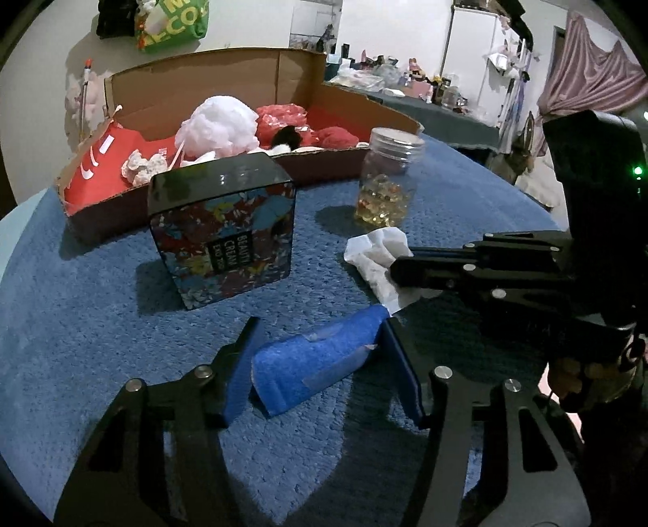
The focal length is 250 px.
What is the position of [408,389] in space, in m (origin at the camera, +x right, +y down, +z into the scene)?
(0.030, 0.045, 0.073)

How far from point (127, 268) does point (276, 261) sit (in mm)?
106

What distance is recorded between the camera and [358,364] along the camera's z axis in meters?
0.105

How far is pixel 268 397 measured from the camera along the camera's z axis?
0.088 m

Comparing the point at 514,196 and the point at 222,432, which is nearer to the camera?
the point at 222,432

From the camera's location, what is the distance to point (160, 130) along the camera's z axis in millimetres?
296

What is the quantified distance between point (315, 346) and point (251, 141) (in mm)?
228

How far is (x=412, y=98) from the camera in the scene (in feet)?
3.548

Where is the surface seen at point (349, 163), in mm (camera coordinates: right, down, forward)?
(26, -89, 221)

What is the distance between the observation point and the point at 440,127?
0.948m

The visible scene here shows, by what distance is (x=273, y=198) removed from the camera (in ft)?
0.347

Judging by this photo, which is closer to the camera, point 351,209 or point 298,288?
point 298,288

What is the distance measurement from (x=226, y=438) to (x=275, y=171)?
121 mm

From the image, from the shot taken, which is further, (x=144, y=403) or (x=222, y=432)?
(x=222, y=432)

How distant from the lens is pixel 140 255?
141 millimetres

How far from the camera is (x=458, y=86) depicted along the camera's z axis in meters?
1.363

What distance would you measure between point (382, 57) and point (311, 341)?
1.620 meters

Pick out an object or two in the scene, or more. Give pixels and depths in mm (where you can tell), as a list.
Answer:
- blue foam roll (312, 357): 96 mm
- floral tin (223, 231): 103 mm
- blue mat (101, 324)
- cardboard box (195, 77): 270 mm
